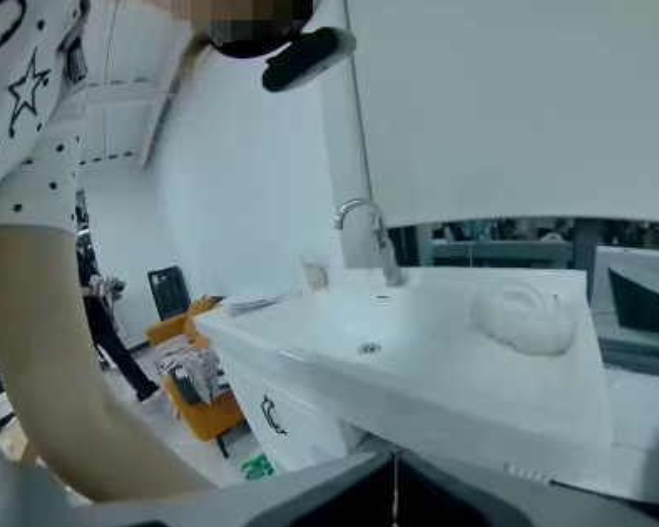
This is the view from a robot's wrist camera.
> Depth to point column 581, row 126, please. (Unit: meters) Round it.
0.45
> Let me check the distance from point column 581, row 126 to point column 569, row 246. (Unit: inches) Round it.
27
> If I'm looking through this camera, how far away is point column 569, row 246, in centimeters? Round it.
86
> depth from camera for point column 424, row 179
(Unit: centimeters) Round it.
84
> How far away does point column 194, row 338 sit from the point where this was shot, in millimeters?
1961
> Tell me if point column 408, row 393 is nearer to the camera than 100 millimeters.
No.
